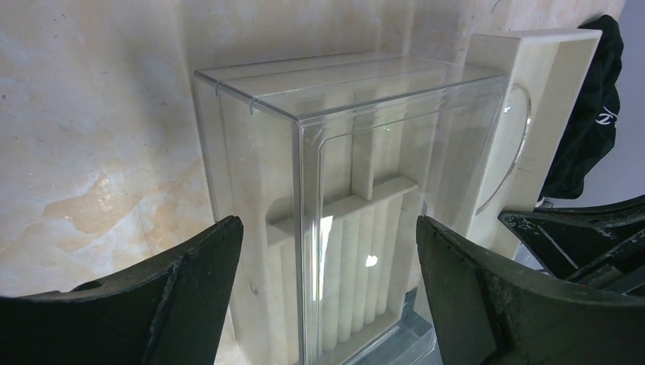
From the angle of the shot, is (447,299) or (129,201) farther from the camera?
(129,201)

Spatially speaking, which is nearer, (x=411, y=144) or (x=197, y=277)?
(x=197, y=277)

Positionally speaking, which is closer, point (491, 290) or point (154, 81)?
point (491, 290)

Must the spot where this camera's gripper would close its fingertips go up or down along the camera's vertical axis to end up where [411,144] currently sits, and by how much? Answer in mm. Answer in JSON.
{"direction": "up", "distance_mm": 45}

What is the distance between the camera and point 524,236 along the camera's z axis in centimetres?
31.7

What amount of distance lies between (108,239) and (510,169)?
12.57 inches

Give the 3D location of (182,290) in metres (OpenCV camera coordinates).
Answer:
(-0.040, 0.030, 0.090)

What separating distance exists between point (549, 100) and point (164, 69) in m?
0.294

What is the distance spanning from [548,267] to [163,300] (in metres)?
0.335

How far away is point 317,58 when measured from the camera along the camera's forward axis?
218 millimetres

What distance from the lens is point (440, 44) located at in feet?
0.964

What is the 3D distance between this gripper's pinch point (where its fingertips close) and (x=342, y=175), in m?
0.066

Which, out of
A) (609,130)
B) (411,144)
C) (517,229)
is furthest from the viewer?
(609,130)

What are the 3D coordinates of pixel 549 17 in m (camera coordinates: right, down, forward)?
(0.274, -0.203, 0.400)

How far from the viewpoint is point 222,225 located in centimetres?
13.0

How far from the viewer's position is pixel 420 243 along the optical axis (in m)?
0.142

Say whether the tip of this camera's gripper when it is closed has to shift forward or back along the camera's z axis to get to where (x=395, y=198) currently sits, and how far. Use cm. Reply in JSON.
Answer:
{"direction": "forward", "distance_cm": 8.3}

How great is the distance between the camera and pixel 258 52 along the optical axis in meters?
0.194

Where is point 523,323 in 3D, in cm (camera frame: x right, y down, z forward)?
(4.0, 2.9, 6.7)

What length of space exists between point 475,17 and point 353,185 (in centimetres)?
22.0

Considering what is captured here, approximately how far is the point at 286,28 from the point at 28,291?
0.200 meters

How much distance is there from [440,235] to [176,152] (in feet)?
0.489

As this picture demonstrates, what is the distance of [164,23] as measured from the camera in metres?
0.159

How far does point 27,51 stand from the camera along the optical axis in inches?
5.25

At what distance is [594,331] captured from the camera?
5.0 cm

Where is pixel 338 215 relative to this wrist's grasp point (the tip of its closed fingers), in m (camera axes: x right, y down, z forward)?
(0.006, 0.001, 0.055)

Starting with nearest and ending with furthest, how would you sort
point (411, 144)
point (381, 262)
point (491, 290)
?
point (491, 290) → point (411, 144) → point (381, 262)
